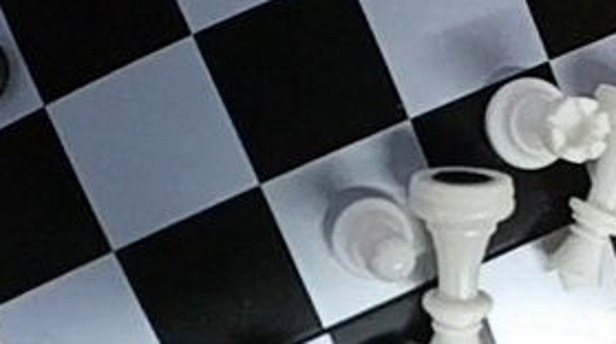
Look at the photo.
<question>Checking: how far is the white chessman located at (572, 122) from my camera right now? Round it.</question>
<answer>Close to 12 centimeters.</answer>
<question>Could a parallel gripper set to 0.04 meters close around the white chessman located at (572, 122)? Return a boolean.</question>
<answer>True</answer>
